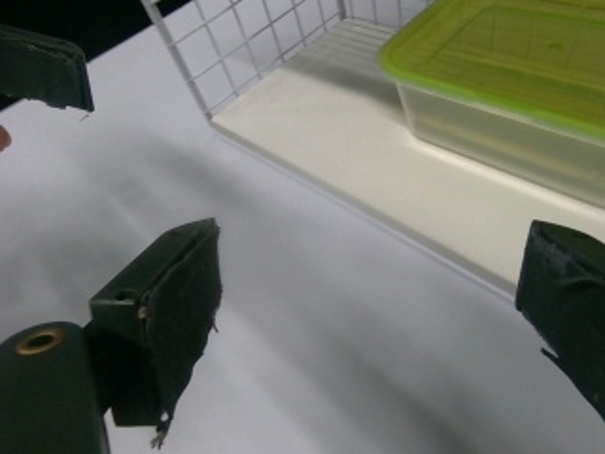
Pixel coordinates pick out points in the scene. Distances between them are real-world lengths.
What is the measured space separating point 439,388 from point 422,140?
0.454ft

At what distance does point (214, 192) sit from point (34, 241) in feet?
0.422

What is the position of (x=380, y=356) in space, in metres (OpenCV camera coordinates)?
(0.035, 0.058, 0.182)

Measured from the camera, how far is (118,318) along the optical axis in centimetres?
6.5

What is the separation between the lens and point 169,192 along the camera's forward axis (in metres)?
0.289

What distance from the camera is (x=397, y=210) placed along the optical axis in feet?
0.694

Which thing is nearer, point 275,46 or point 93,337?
point 93,337

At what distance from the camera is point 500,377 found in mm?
164

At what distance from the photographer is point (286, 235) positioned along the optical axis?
0.784 feet

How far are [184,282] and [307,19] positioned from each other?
36.2 cm

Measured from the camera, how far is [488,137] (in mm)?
196

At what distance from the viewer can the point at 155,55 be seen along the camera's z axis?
0.424 m

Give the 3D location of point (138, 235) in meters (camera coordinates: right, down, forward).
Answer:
(-0.104, 0.005, 0.269)

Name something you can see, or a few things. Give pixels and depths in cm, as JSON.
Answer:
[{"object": "box", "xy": [570, 93], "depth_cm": 22.7}]

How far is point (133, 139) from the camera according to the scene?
1.117ft

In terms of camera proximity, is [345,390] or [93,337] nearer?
[93,337]

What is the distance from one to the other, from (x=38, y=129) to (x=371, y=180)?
0.323 meters

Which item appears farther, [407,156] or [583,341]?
[407,156]
